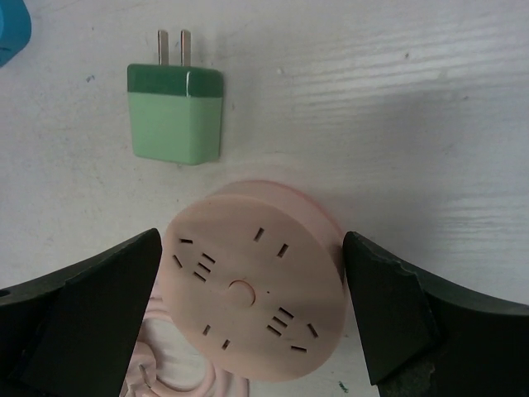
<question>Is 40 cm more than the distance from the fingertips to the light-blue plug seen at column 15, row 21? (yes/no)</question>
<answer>yes</answer>
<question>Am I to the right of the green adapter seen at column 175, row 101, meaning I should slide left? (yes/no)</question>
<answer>yes</answer>
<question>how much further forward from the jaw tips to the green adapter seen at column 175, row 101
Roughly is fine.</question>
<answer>Looks like 5 cm.</answer>
